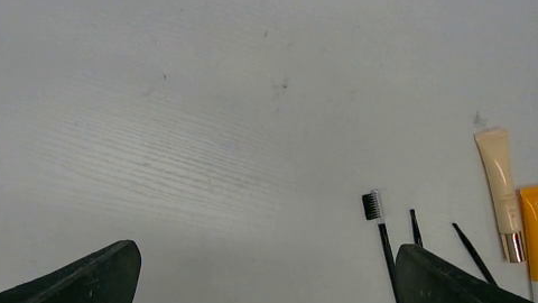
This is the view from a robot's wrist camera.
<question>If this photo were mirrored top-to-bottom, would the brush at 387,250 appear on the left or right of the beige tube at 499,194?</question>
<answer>Left</answer>
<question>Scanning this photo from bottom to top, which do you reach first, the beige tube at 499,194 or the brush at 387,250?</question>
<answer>The brush</answer>
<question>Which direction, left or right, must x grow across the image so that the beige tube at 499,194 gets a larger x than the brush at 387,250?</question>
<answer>Right</answer>
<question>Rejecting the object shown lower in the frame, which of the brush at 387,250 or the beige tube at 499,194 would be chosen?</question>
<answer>The beige tube</answer>
